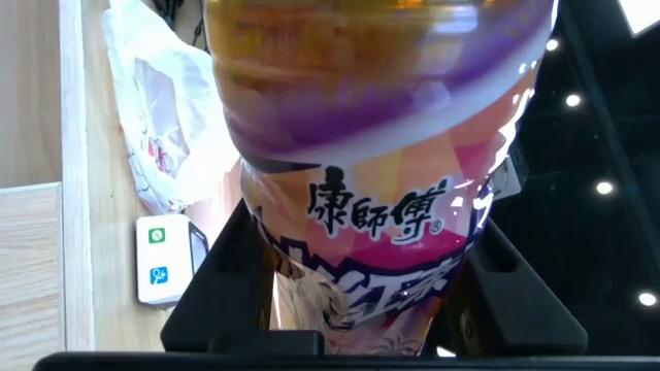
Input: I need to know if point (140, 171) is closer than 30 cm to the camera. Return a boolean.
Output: False
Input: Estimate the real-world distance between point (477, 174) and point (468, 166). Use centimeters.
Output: 0.4 cm
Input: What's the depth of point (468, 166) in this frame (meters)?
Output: 0.066 m
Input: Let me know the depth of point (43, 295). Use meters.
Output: 0.253 m
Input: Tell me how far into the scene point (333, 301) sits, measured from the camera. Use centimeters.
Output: 8.3 cm
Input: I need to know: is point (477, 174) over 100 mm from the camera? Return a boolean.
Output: False
